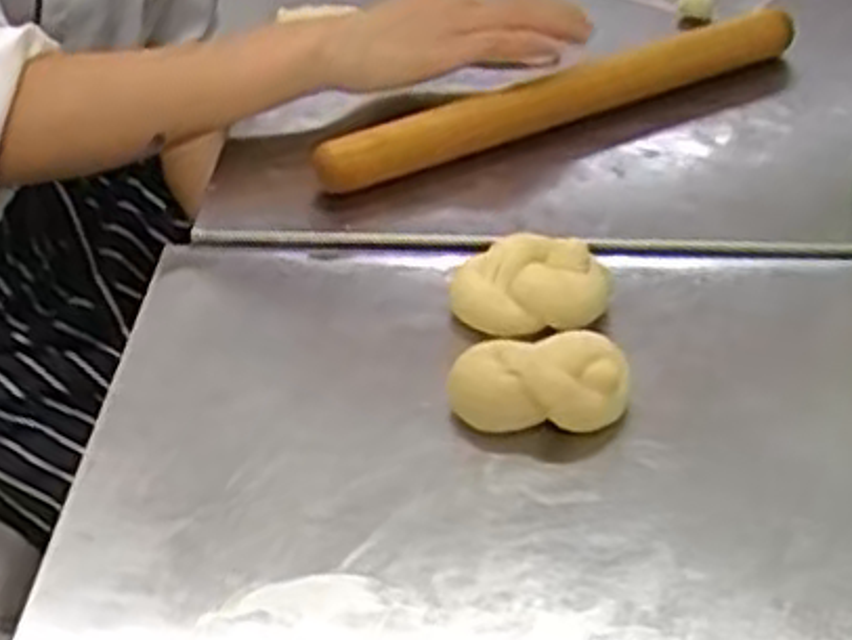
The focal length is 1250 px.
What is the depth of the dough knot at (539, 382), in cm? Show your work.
Edge pixels: (446, 384), (630, 382)
True size: about 7.6 cm
Size in pixels = sqrt((630 - 446)^2 + (384 - 382)^2) = 184 px
Distance = focal length * true size / size in pixels = 1250 * 7.6 / 184 = 51.6 cm
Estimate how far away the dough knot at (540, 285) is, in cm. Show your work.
Edge pixels: (447, 288), (612, 288)
True size: about 7.3 cm
Size in pixels = 612 - 447 = 165 px
Distance = focal length * true size / size in pixels = 1250 * 7.3 / 165 = 55.3 cm
